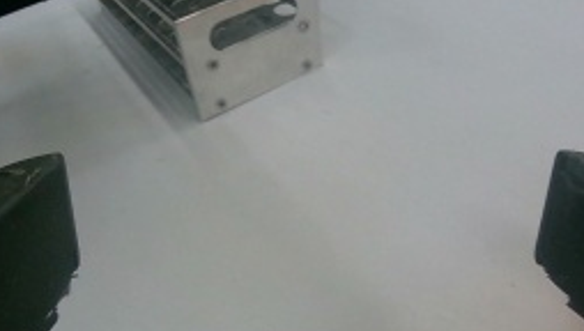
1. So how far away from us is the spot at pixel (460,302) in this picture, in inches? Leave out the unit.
8.7
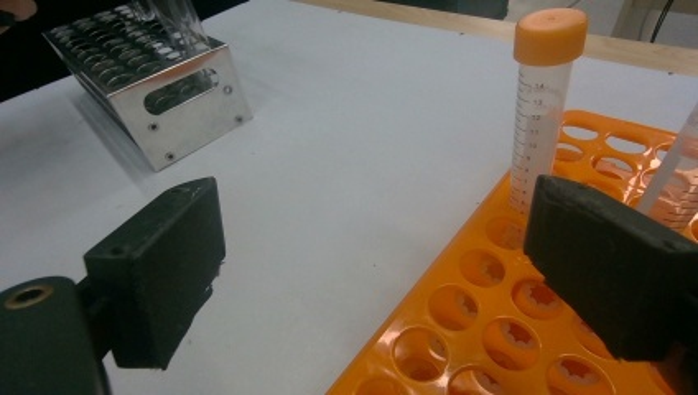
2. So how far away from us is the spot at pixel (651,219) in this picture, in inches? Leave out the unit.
2.7
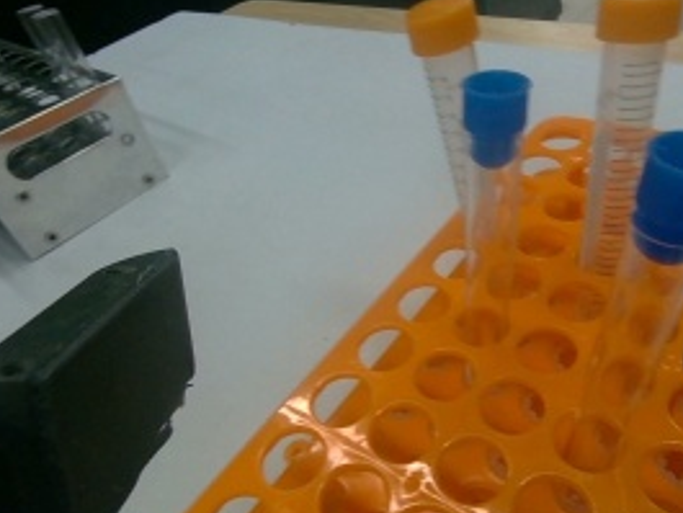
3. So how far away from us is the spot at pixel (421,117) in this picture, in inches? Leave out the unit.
15.3
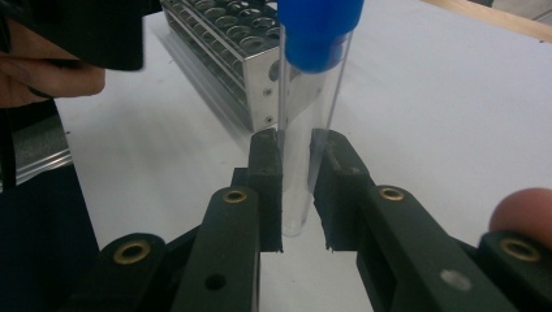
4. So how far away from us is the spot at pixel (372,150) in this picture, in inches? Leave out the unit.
9.3
